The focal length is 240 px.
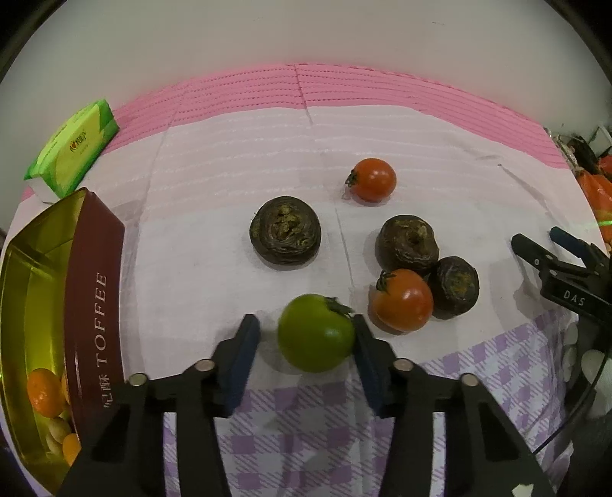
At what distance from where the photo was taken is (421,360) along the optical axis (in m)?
0.12

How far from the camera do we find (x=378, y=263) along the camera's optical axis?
0.14 m

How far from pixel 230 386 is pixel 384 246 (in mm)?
109

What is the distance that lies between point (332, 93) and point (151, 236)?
0.24 m

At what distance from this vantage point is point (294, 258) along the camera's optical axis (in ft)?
0.42

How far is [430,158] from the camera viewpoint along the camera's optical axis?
0.19 meters

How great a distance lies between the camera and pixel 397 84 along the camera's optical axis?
25.5 cm

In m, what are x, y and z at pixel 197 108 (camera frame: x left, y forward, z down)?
(0.127, 0.218, -0.181)

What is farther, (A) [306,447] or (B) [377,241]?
(B) [377,241]

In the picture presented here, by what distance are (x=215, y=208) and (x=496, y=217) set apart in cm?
24.1

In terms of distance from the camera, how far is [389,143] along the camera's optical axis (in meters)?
0.19

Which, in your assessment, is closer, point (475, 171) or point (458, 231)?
point (458, 231)

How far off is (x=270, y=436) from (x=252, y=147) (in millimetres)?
210

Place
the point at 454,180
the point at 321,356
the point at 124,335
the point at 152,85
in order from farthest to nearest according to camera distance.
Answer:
the point at 152,85 > the point at 454,180 > the point at 124,335 > the point at 321,356

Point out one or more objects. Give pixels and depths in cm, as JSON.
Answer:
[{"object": "red tomato", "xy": [402, 300], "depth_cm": 10.7}, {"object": "green tomato", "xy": [314, 333], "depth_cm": 9.6}]

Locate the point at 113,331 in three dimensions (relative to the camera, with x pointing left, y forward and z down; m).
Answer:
(0.125, 0.111, 0.047)

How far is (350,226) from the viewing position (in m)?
0.15

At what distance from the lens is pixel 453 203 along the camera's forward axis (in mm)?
165
